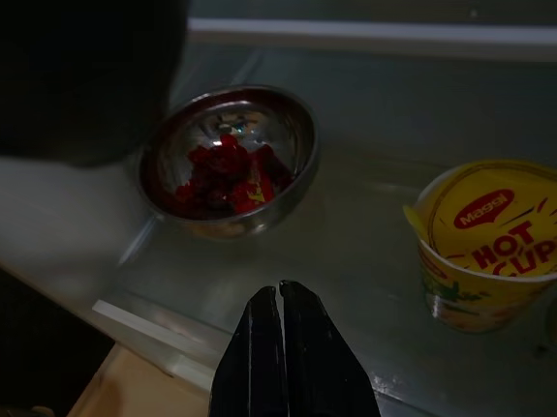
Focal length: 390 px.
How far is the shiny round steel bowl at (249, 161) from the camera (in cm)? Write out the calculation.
True size ≈ 16.9 cm
Opposite edges: (138, 167), (318, 158)
Size in the image = √((318 - 138)² + (167 - 158)²) = 180 px
Distance = focal length × true size / size in the image = 390 × 16.9 / 180 = 36.6 cm
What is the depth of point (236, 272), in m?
0.394
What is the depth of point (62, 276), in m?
0.370
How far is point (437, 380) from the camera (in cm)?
29.2
